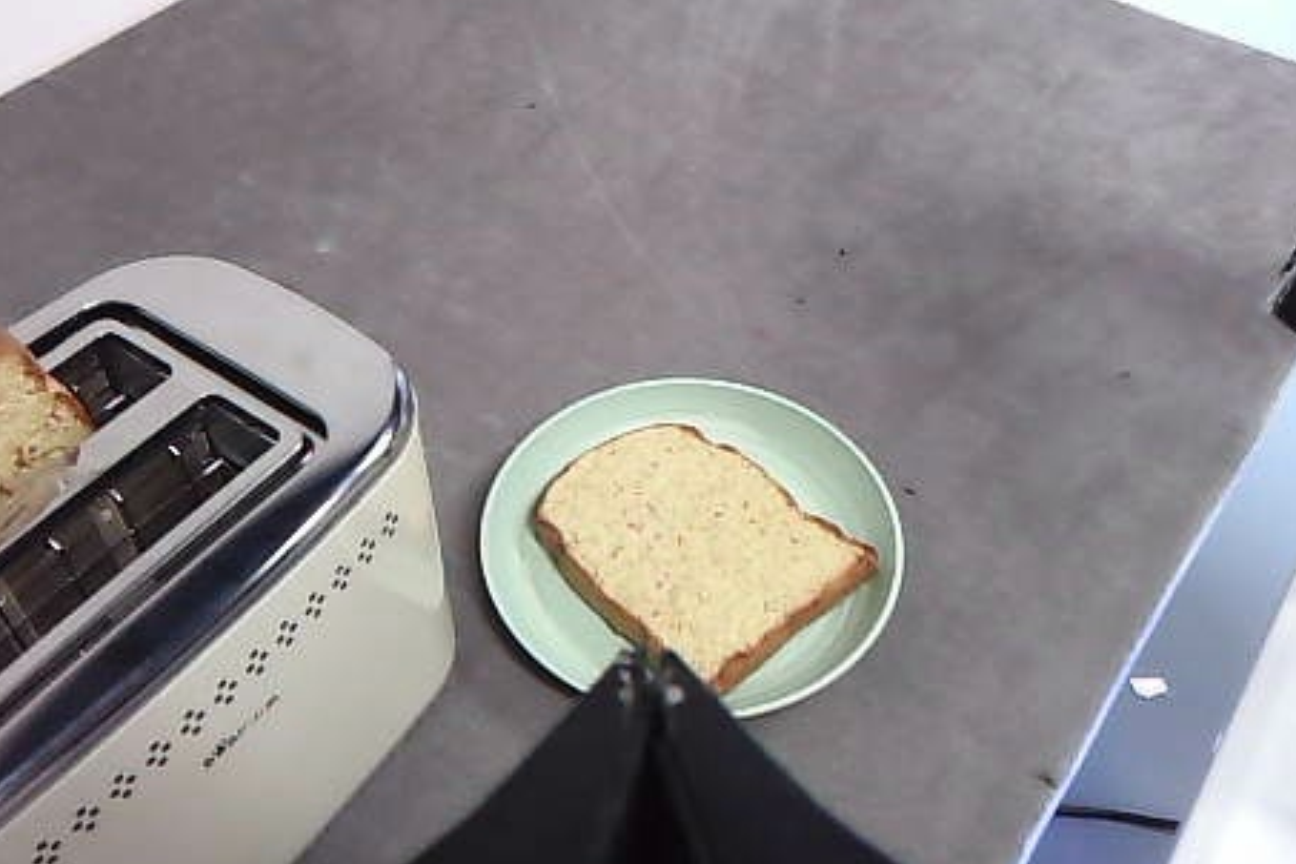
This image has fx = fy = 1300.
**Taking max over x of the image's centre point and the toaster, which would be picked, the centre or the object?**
the centre

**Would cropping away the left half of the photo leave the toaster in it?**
no

